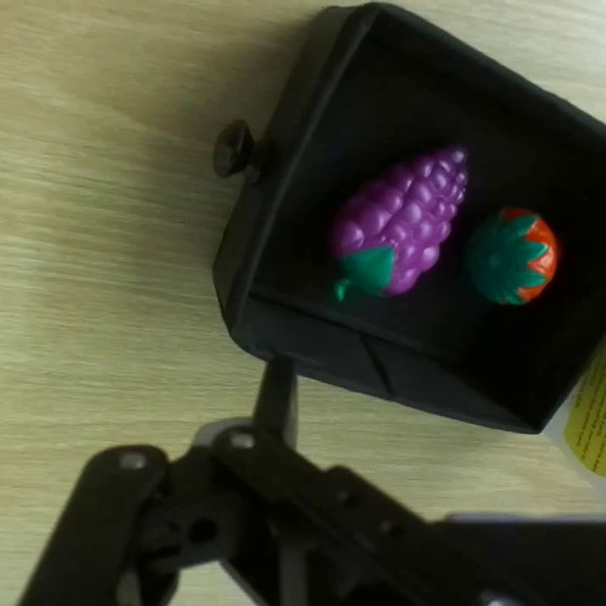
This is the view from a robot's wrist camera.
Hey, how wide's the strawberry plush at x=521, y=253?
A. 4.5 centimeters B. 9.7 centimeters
A.
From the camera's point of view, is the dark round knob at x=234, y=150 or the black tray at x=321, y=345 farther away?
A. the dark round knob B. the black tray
B.
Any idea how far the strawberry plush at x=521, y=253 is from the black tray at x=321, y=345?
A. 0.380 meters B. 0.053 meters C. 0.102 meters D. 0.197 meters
C.
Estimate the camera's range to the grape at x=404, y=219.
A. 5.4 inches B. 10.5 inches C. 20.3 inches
B.
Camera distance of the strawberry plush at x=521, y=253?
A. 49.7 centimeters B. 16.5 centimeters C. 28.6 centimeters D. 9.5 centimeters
C.
